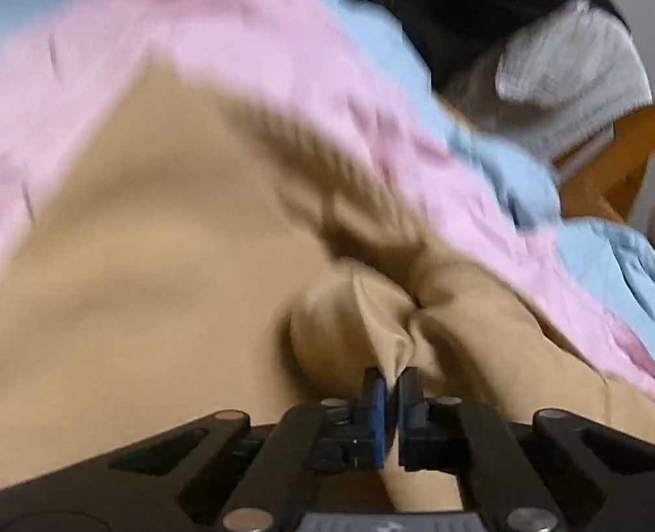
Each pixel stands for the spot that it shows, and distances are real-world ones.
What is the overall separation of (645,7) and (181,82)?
2093 mm

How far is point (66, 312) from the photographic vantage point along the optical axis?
0.518 ft

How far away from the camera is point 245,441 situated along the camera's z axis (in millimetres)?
92

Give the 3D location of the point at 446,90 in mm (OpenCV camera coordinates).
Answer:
(218, -333, 849)

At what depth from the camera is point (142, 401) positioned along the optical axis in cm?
15.8

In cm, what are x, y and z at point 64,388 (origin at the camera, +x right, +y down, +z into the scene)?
(-9.1, 4.1, 14.3)

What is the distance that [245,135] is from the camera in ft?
0.768

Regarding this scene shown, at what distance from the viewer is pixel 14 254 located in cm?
15.6

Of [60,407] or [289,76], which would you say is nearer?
[60,407]

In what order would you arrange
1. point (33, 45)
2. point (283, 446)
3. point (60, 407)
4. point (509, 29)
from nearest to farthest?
point (283, 446) < point (60, 407) < point (33, 45) < point (509, 29)

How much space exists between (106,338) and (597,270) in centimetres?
52.2

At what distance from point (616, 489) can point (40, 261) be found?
0.188 meters

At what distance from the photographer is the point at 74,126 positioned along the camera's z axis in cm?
20.0

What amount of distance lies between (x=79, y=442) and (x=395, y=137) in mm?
266

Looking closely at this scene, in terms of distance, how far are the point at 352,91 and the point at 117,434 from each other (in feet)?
0.853

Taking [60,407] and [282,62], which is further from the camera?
[282,62]

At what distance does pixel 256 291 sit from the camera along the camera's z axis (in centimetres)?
21.0

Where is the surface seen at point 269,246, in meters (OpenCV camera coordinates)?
(-0.027, -0.009, 0.226)

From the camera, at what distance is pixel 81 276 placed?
16.8 centimetres

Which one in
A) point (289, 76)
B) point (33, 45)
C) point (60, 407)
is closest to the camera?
point (60, 407)

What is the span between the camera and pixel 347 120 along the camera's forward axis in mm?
303

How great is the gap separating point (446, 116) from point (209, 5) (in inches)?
10.43

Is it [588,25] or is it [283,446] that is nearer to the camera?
[283,446]
